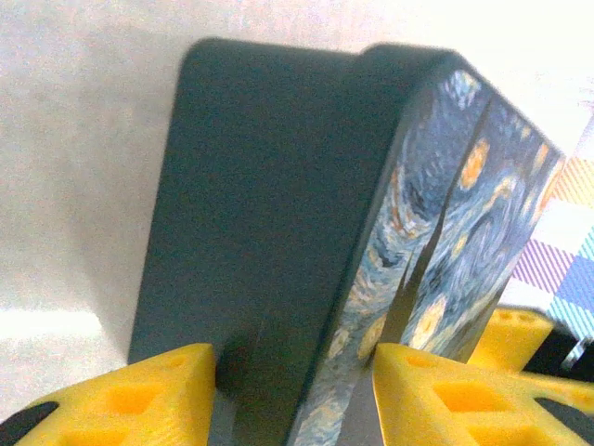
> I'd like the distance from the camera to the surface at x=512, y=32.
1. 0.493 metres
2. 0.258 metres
2. 0.258 metres
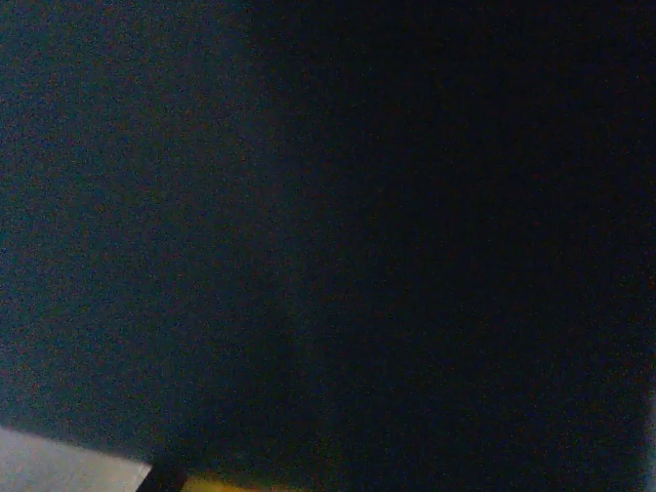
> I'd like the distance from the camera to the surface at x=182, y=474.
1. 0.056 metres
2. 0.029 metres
1. 0.056 metres
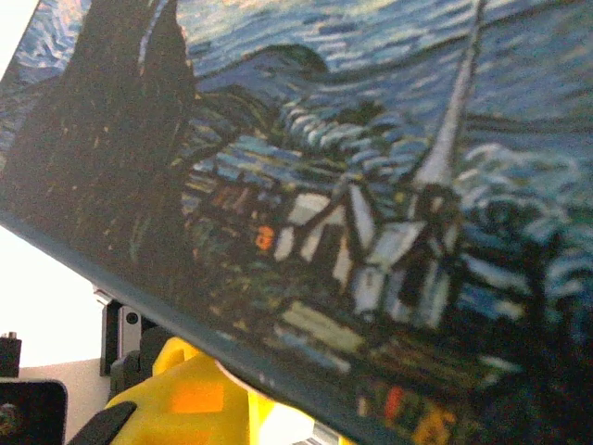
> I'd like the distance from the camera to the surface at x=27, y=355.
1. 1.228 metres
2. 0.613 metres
2. 0.613 metres
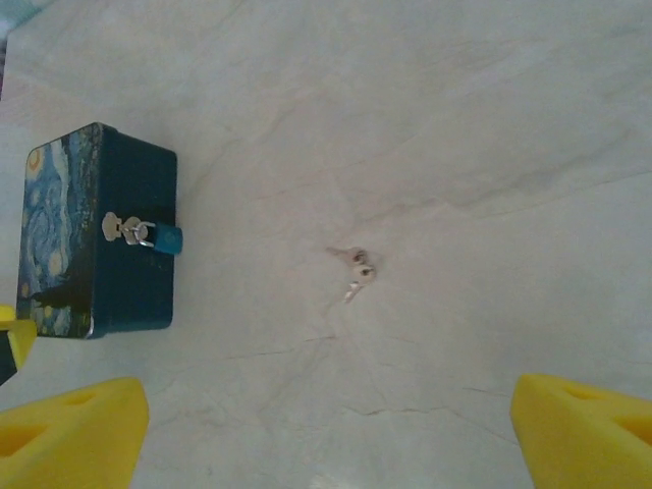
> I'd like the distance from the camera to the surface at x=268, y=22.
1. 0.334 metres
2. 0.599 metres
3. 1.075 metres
1. 0.334 metres
